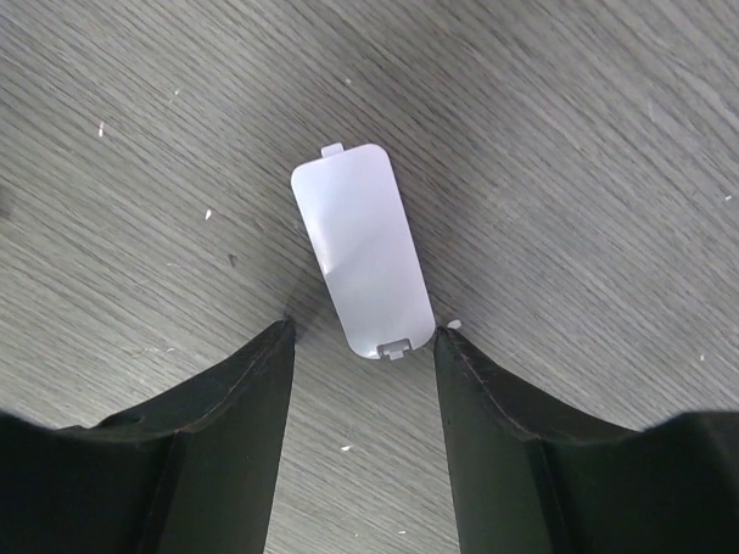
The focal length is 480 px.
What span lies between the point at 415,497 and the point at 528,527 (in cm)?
12.6

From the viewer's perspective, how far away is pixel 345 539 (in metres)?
0.19

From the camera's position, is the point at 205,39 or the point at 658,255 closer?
the point at 205,39

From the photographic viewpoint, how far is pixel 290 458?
0.568 ft

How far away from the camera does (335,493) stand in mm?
180

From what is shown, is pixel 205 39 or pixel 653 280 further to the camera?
pixel 653 280

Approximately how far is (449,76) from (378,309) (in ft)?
0.22

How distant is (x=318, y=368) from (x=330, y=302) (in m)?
0.03

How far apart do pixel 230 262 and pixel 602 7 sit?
0.381 feet

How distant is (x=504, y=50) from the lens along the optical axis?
0.12 m

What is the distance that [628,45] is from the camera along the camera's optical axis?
4.48 inches

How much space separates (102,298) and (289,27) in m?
0.10

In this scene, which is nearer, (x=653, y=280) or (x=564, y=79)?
(x=564, y=79)

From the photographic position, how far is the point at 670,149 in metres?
0.12

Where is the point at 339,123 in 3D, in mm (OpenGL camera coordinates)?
(-8, 40, -123)

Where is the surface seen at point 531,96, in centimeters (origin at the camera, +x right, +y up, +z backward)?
(4.1, 4.5, -11.9)

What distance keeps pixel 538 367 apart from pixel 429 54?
10.0 centimetres

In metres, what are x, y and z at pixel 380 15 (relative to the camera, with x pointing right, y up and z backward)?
(0.003, 0.062, -0.112)

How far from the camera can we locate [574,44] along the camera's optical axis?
11.4cm

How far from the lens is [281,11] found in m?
0.11

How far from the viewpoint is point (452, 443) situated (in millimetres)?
113
